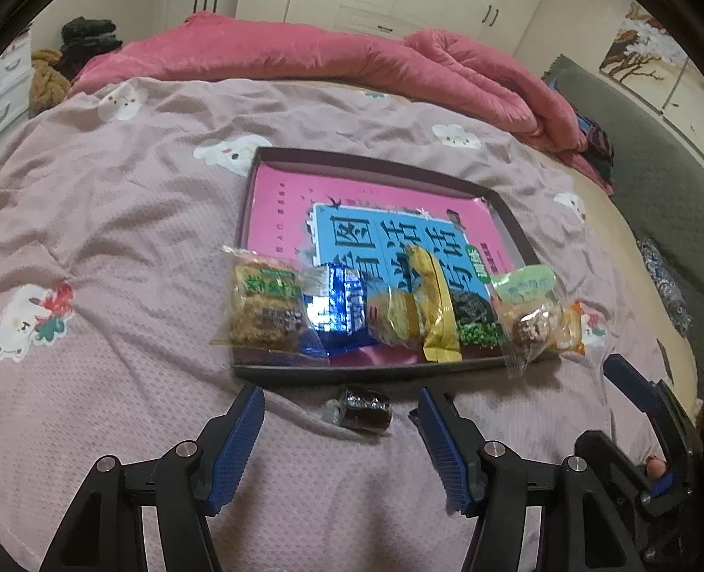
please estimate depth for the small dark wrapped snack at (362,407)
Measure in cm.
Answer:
16.2 centimeters
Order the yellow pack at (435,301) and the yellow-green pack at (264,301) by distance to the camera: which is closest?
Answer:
the yellow-green pack
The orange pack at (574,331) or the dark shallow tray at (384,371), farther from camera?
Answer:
the orange pack
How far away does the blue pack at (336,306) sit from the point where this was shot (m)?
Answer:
0.191 meters
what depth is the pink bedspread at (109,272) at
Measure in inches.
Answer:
7.1 inches
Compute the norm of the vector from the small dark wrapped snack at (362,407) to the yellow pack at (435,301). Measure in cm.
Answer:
9.2 centimeters
